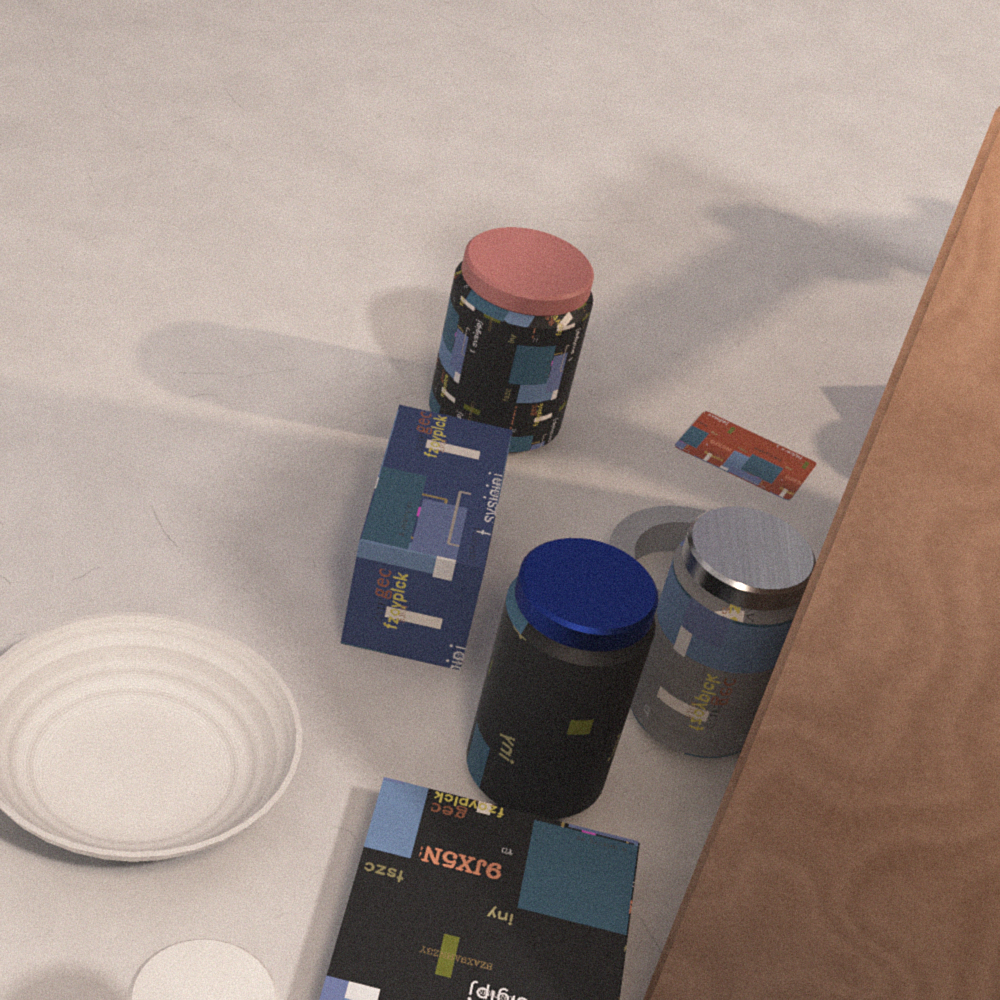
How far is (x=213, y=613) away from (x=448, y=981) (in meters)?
0.284

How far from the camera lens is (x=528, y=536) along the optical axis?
1.106 metres

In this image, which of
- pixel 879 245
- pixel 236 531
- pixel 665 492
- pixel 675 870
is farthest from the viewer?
pixel 879 245

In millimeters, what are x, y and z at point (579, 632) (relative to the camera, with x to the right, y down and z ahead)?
(37, 62, 845)

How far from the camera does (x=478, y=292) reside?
3.613 feet

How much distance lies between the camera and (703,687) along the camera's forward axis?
0.947 m

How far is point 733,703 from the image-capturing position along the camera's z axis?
95.3 cm

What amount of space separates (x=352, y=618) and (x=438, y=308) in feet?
1.181

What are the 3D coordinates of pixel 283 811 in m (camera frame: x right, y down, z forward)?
(-0.108, 0.156, 0.902)

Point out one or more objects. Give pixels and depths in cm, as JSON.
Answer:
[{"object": "bowl", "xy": [141, 736], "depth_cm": 91.7}, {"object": "box", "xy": [426, 538], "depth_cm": 96.4}]

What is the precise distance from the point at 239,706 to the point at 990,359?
50.9cm

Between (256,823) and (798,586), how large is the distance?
297mm

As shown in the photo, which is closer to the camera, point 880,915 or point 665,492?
point 880,915

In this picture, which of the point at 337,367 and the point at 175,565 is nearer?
the point at 175,565

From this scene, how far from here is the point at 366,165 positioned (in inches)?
56.07

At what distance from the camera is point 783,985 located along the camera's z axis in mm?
703

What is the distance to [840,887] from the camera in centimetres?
66.3

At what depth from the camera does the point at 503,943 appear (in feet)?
2.709
